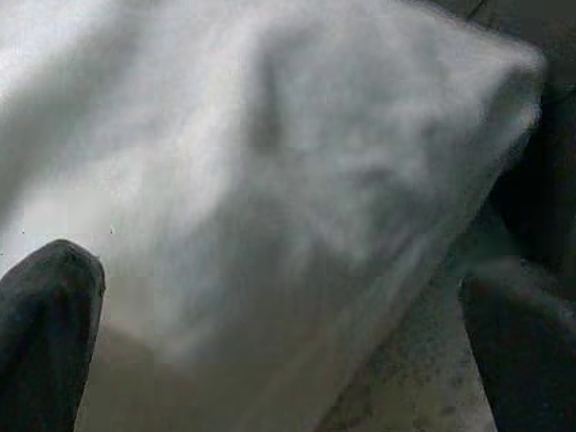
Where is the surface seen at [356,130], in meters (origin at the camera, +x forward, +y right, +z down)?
(0.221, 0.026, -0.033)

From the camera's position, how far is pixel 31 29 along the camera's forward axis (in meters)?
0.172

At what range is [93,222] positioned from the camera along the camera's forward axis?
0.392ft

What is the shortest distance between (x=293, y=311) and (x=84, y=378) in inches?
2.97

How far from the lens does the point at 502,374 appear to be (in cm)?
9.0

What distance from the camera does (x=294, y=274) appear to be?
0.512 ft

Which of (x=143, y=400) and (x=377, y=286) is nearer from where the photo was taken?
(x=143, y=400)

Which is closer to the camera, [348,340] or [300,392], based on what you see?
[300,392]

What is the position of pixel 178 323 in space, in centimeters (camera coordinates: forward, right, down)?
(11.6, -2.4, 2.3)

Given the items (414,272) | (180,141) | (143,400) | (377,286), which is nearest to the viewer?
(143,400)

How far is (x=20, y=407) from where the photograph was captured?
6.3cm

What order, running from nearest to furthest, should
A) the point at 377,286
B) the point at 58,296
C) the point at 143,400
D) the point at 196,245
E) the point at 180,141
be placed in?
the point at 58,296
the point at 143,400
the point at 196,245
the point at 180,141
the point at 377,286

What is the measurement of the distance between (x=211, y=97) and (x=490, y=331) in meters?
0.115

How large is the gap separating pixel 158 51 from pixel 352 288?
10.2 centimetres

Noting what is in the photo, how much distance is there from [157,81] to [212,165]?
39 mm

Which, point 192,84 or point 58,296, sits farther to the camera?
point 192,84

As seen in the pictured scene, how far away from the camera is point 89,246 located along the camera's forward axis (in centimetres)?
11.4

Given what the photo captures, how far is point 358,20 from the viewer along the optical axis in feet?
0.941

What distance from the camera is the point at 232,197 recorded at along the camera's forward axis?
0.483 ft

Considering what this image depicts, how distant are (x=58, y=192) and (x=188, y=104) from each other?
58 mm

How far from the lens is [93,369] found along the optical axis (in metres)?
0.102

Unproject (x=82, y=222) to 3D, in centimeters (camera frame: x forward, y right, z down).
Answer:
(11.8, -4.5, 0.1)

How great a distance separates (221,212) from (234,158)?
0.077 ft
